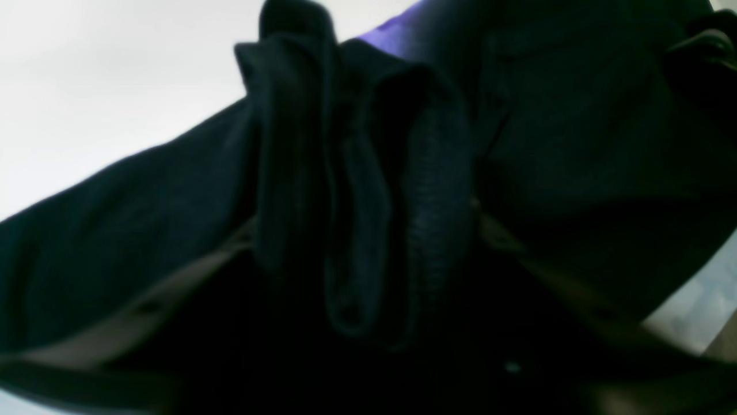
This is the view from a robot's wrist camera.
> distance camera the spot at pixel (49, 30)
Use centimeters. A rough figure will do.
Roughly 18 cm from the viewpoint.
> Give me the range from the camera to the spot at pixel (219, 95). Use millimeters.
Roughly 182 mm from the viewpoint.
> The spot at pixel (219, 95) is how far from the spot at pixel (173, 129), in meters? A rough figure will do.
That's roughly 0.03 m.
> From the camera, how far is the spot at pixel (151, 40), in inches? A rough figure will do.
It's about 7 in away.
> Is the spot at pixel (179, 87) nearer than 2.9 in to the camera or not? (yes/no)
no
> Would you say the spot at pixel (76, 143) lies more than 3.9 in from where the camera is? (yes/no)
yes
